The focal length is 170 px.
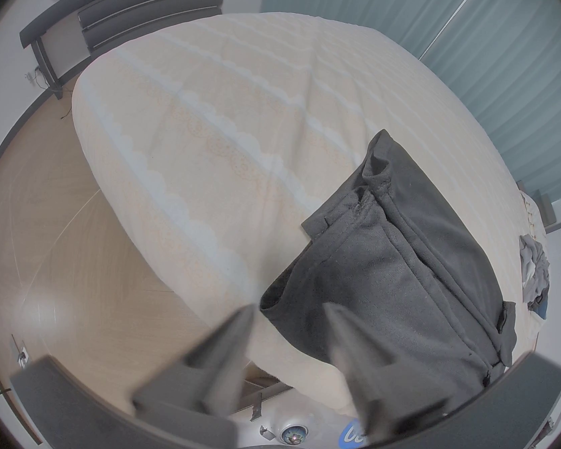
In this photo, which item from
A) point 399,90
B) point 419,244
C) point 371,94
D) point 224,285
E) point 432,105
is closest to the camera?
point 224,285

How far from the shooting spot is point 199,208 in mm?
114

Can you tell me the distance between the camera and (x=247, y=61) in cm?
17.3

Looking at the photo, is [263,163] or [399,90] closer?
[263,163]

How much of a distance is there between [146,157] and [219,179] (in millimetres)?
69

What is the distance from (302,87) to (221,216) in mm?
178

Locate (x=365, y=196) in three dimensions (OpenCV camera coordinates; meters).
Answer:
(0.076, -0.024, 0.145)

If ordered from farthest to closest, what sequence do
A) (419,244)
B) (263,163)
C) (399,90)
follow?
(399,90)
(419,244)
(263,163)

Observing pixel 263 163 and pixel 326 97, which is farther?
pixel 326 97

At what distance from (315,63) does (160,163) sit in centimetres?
26.2

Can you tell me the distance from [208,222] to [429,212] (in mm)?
234

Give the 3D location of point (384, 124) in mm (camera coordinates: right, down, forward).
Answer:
(139, -135, 190)

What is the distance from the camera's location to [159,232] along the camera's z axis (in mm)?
109

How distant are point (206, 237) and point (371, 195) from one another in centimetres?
14.0

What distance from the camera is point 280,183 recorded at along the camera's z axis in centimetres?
12.9

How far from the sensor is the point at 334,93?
0.603 ft

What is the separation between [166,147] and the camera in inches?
4.74

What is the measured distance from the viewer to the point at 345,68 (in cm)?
22.1

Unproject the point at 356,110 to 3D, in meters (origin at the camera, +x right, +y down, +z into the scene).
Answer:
(0.095, -0.143, 0.182)

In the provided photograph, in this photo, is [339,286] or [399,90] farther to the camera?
[399,90]

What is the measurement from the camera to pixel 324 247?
135mm

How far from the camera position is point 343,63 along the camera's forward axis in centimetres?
22.7
